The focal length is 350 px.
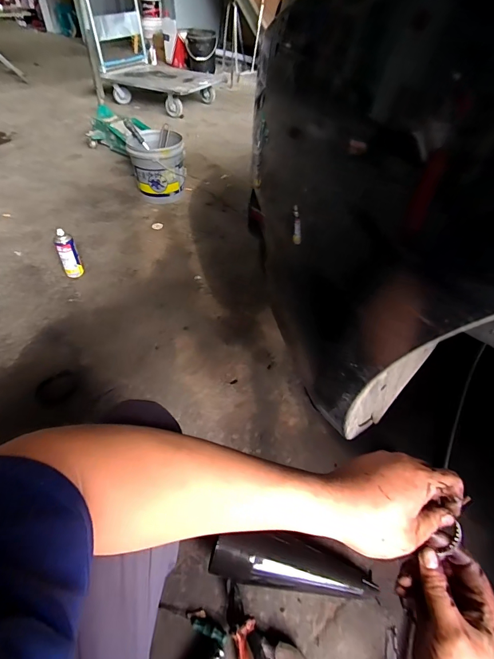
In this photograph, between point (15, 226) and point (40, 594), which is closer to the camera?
point (40, 594)

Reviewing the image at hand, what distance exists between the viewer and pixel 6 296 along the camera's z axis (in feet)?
3.96

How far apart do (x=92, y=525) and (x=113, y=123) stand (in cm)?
214.9

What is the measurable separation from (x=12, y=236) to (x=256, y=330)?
3.585 feet

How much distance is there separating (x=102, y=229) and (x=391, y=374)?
1367mm

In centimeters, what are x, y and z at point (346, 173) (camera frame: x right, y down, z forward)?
(10.3, -16.2, 35.3)

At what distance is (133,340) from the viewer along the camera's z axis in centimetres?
108.5

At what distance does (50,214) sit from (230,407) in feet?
3.92

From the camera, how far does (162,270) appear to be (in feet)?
4.28

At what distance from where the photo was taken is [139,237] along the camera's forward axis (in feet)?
4.72

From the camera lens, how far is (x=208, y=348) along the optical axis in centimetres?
107.7

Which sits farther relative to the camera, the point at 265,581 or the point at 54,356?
the point at 54,356

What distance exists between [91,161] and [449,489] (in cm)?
220.2

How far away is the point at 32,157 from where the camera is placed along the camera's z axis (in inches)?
73.52

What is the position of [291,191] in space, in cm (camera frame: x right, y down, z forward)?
(5.1, -15.8, 39.3)

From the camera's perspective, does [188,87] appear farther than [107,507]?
Yes

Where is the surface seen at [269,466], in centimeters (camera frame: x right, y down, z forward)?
(2.2, 12.9, 34.9)

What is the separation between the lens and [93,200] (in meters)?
1.59

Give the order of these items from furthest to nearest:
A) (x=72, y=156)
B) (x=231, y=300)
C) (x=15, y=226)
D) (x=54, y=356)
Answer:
(x=72, y=156)
(x=15, y=226)
(x=231, y=300)
(x=54, y=356)

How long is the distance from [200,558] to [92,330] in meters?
0.69

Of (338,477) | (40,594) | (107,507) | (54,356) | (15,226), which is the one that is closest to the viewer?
(40,594)

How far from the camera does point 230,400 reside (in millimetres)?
963

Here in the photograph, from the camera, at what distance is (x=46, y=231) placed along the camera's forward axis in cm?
141.5
